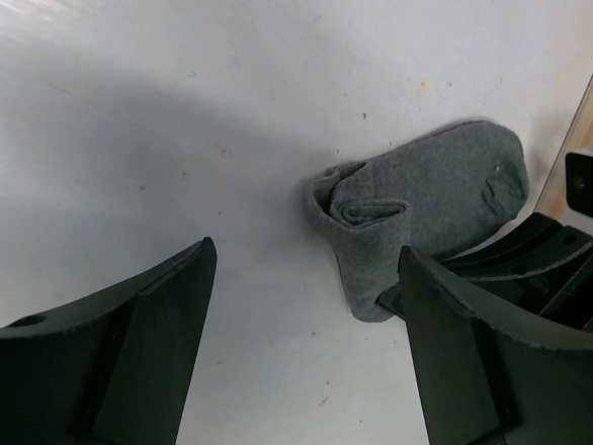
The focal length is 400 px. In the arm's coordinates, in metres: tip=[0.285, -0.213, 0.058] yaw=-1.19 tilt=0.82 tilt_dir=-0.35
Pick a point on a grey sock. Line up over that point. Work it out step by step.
Grey sock: at (424, 197)
Going straight down, the gripper lands at: (252, 217)
Offset right in the image ≈ 0.110 m
Offset up in the image ≈ -0.006 m (measured in the arm's xy plane; from this camera angle, the point appears above the landing spot)
Image right, in the arm's axes = (cos(yaw), sin(yaw)) = (cos(-1.19), sin(-1.19)) = (0.372, -0.928)
Image up, in the arm's axes = (-sin(yaw), cos(yaw)) = (0.928, 0.372)
Move = offset right × image right + offset up × image up = 0.110 × (0.372, -0.928) + (-0.006) × (0.928, 0.372) = (0.035, -0.104) m
Target = tip + move = (0.285, -0.213) + (0.035, -0.104) = (0.320, -0.317) m
Length of the move = √(0.035² + (-0.104)²) = 0.110 m
Lined up already (within 0.02 m)? 0.110 ≥ 0.02, so no
